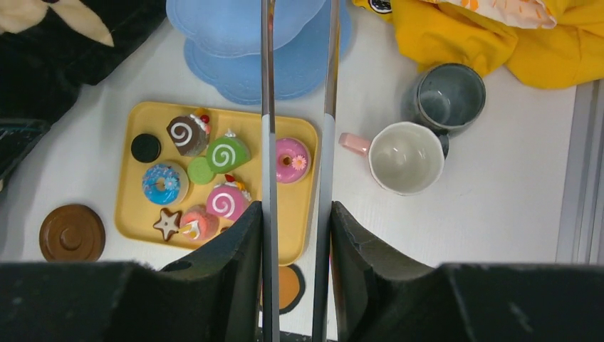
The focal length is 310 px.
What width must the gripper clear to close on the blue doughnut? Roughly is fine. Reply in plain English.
67 millimeters or so.
